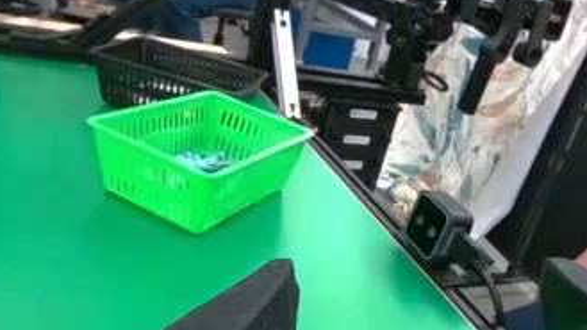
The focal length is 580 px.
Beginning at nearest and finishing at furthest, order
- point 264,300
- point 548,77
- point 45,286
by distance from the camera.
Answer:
1. point 264,300
2. point 45,286
3. point 548,77

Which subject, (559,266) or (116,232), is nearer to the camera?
(559,266)

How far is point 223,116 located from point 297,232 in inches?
6.03

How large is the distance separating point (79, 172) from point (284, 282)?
43.3cm

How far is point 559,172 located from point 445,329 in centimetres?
211.6

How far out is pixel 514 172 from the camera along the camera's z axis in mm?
2607

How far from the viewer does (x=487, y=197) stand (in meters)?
2.825

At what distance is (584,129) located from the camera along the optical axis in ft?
6.930

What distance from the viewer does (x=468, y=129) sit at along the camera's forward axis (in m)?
3.040

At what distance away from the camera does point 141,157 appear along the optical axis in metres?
0.436

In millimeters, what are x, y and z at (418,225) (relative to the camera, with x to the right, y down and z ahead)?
(115, 55, 517)

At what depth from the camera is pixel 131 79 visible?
612 millimetres

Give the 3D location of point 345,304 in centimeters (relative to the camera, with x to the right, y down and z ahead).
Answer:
(3.7, 9.9, 40.5)

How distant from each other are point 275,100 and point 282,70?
0.047m

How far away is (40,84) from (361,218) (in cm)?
36.8

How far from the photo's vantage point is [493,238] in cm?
301.8

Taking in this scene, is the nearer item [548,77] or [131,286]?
[131,286]

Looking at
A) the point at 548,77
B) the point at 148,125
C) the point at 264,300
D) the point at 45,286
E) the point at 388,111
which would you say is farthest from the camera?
the point at 548,77

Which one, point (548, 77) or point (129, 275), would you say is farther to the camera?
point (548, 77)

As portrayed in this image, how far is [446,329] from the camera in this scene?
40.9 cm

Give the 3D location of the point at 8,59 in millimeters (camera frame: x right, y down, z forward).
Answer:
(-313, -116, 687)

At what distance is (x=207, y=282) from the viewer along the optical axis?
39.4 cm

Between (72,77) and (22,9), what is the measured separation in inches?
5.17
